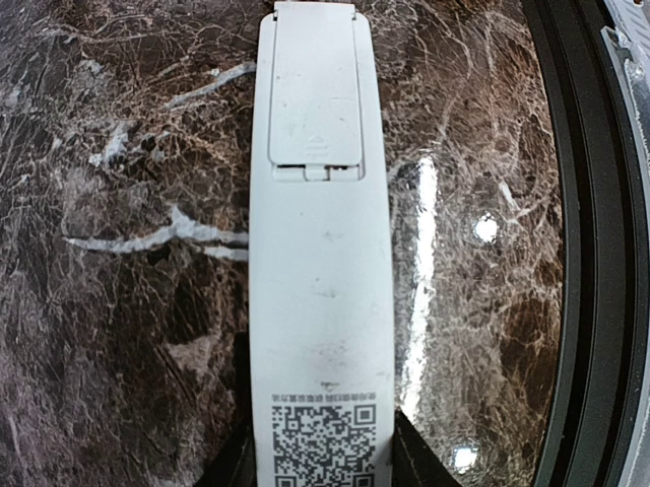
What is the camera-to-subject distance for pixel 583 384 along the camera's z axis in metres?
0.099

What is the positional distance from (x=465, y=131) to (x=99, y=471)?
0.182m

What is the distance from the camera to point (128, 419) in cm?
9.5

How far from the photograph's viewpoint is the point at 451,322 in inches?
4.04

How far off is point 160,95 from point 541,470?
202mm

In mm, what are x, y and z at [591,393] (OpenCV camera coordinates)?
(108, 58, 98)

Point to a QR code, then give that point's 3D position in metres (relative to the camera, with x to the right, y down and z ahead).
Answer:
(323, 445), at (0.002, 0.050, 0.077)

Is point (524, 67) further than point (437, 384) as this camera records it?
Yes

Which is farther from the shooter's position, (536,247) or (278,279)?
(536,247)

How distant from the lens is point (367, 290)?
3.23 inches

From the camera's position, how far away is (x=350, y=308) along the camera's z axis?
0.082 meters

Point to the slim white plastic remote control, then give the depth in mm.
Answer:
[321, 253], 83 mm

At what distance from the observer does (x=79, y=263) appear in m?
0.102

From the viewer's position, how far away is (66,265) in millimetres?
102

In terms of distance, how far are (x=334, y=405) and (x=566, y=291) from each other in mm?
94

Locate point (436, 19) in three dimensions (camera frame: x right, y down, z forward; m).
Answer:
(0.051, -0.096, 0.122)

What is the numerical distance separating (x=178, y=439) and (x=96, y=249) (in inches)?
2.72

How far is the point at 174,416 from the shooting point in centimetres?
9.5
